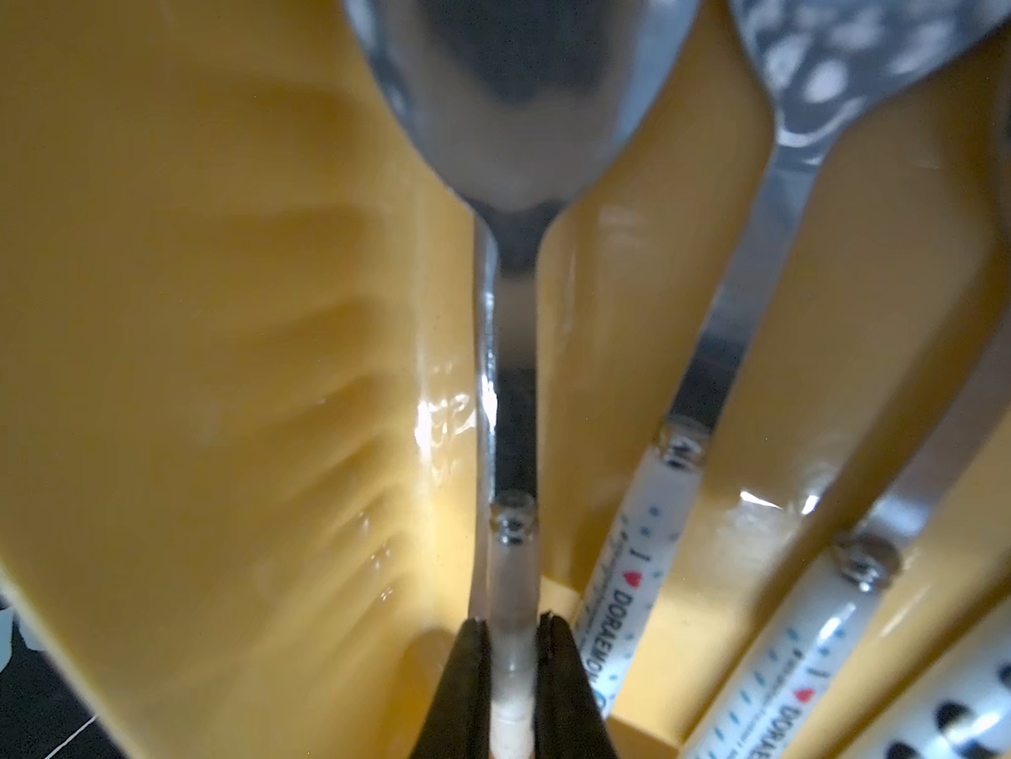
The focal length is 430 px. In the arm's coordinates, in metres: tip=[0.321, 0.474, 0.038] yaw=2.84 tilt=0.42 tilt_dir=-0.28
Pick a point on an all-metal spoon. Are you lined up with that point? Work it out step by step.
All-metal spoon: pixel (836, 54)
Going straight down, the gripper lands at: (510, 633)
Offset right in the picture ≈ 0.035 m
Offset up in the picture ≈ 0.098 m
Picture right, in the arm's axes = (cos(yaw), sin(yaw)) = (cos(2.84), sin(2.84)) = (-0.955, 0.297)
Picture up, in the arm's axes = (-sin(yaw), cos(yaw)) = (-0.297, -0.955)
Move = offset right × picture right + offset up × picture up = 0.035 × (-0.955, 0.297) + 0.098 × (-0.297, -0.955) = (-0.063, -0.083) m
Target = tip + move = (0.321, 0.474) + (-0.063, -0.083) = (0.258, 0.391) m
Distance to move = √((-0.063)² + (-0.083)²) = 0.104 m
Lined up (within 0.02 m)? 0.104 ≥ 0.02, so no
